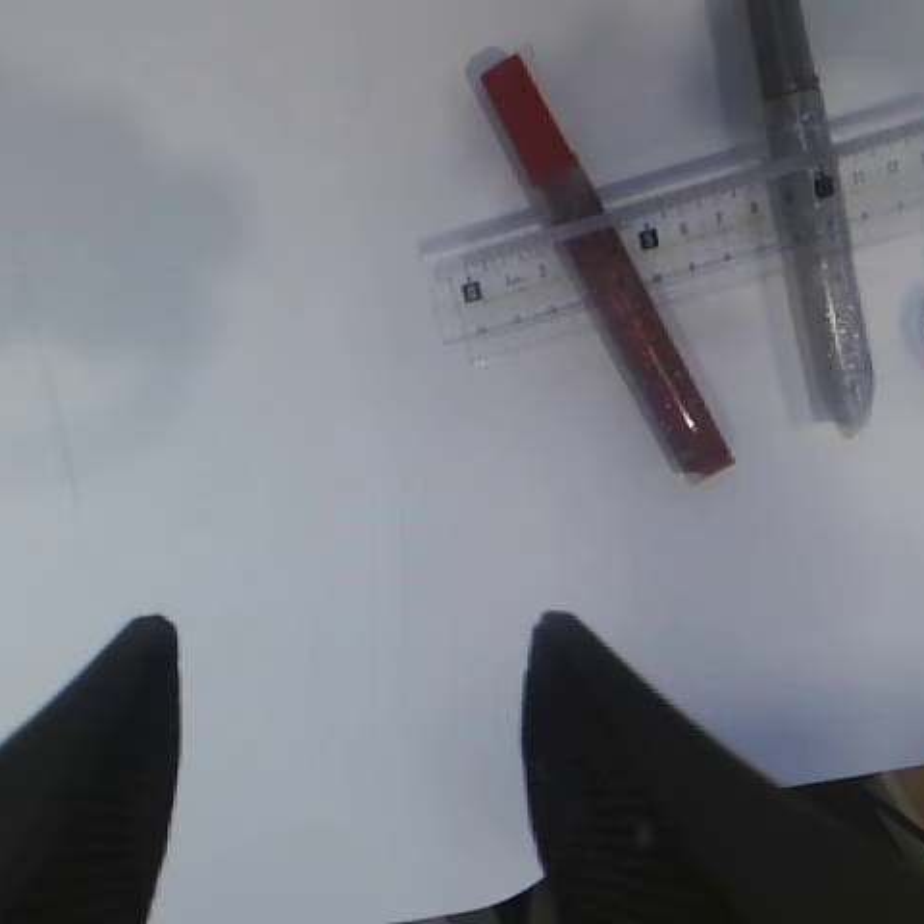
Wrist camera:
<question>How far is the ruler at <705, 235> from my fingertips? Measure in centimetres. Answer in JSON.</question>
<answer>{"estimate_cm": 19.3}</answer>
